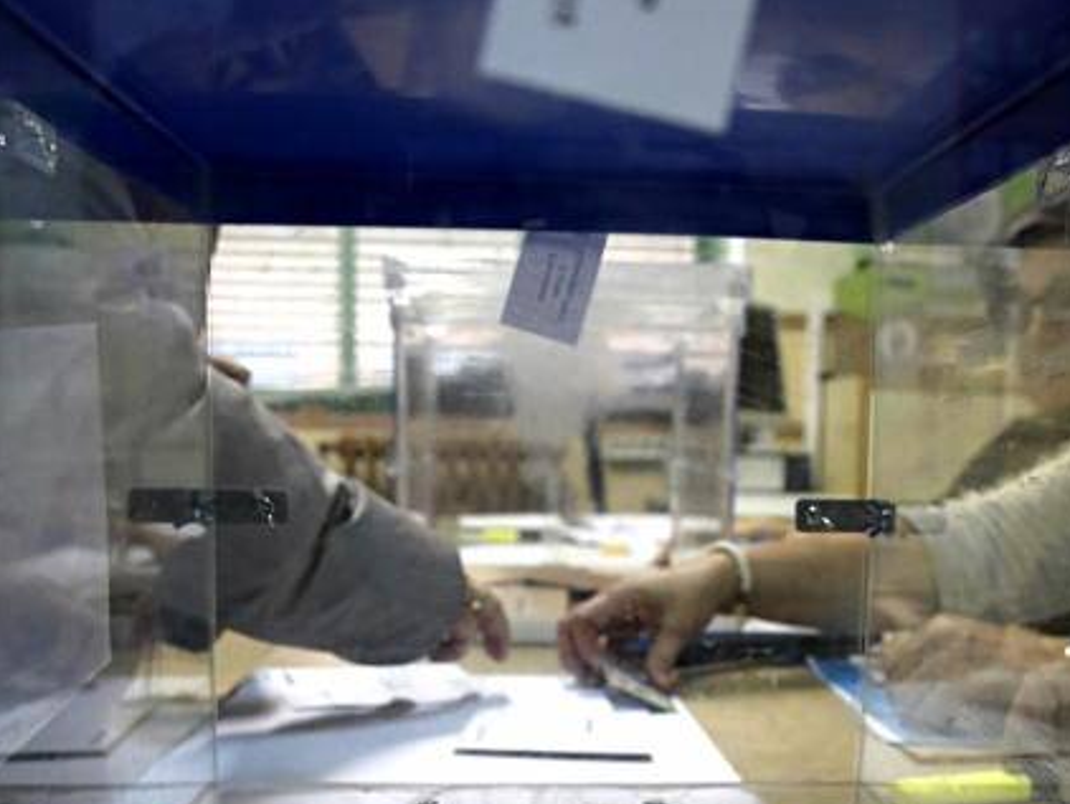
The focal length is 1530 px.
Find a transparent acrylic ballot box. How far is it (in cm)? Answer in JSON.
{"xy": [571, 399], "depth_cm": 147.0}
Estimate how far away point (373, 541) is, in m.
1.246
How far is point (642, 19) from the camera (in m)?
0.500
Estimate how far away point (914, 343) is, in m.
1.103
